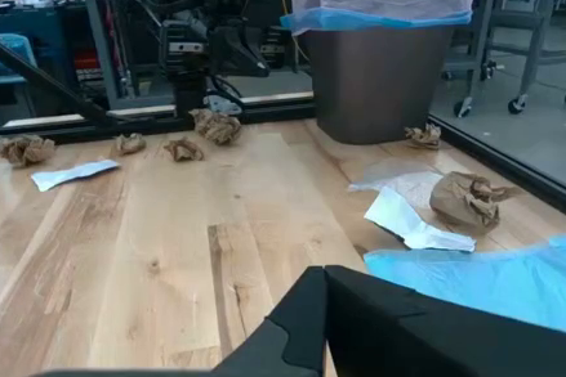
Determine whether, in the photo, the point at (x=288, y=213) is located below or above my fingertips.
above

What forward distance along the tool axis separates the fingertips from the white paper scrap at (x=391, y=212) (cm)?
29.3 centimetres

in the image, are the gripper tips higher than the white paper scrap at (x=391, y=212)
no

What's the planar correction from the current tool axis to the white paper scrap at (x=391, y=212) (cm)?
9.7 centimetres right / 9.2 centimetres down

